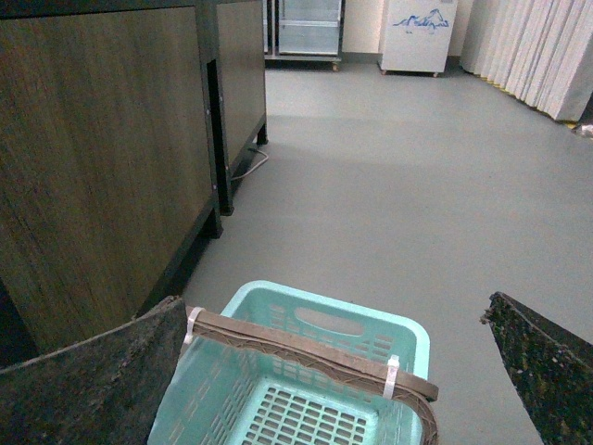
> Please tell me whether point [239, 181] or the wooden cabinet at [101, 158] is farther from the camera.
point [239, 181]
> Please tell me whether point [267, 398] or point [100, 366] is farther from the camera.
point [267, 398]
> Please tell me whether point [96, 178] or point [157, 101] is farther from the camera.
point [157, 101]
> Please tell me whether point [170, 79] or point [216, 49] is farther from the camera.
point [216, 49]
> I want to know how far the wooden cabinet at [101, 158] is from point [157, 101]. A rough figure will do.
20cm
